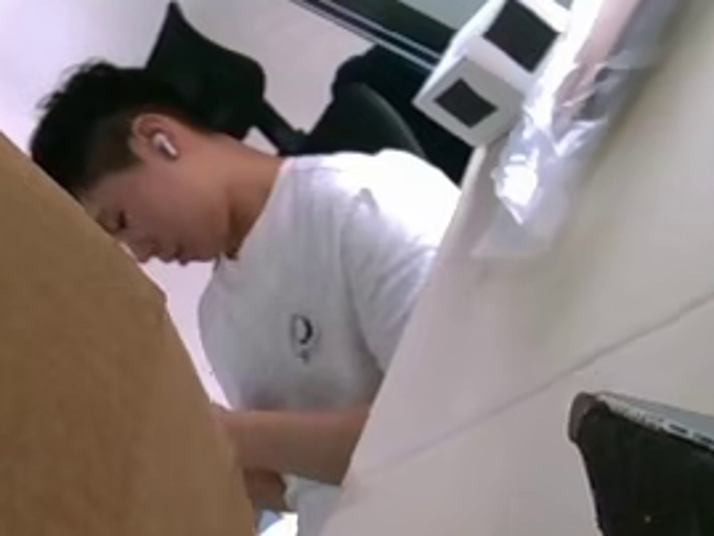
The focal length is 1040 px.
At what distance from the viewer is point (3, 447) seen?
12.6 centimetres

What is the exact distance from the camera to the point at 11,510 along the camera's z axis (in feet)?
0.407

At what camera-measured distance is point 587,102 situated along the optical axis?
1.939ft

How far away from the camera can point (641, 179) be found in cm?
52.8

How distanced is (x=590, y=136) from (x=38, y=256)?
496mm

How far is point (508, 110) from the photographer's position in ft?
2.650

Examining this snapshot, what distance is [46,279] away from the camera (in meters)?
0.137

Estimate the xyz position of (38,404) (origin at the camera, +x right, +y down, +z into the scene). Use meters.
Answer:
(-0.042, 0.018, 0.133)

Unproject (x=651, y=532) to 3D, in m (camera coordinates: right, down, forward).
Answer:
(0.025, 0.023, 0.093)

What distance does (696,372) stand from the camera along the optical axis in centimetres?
38.8

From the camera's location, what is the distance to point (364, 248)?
973mm

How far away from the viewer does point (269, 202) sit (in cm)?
104.6

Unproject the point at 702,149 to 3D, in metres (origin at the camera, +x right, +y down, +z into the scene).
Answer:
(0.145, -0.049, 0.483)
